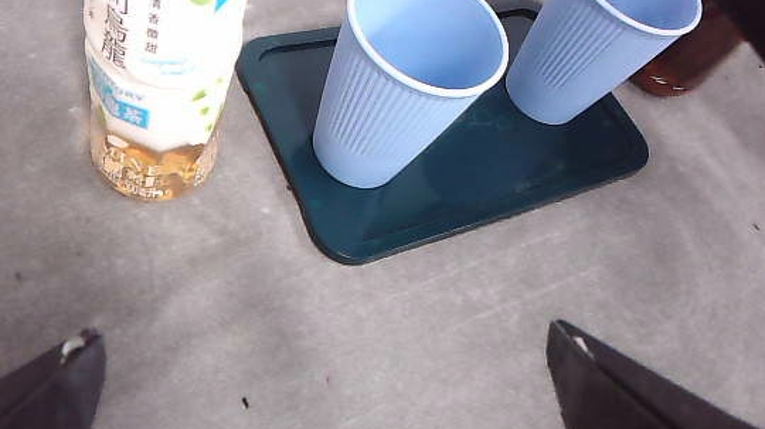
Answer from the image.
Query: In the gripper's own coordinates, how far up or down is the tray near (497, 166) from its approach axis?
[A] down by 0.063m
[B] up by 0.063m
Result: A
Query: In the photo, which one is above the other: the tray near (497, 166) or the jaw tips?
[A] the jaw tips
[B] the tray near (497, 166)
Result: B
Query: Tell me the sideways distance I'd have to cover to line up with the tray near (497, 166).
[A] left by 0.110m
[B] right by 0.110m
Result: B
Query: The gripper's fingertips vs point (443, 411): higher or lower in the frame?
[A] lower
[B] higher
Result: B
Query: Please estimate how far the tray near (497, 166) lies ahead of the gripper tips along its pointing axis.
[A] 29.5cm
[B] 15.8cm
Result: A
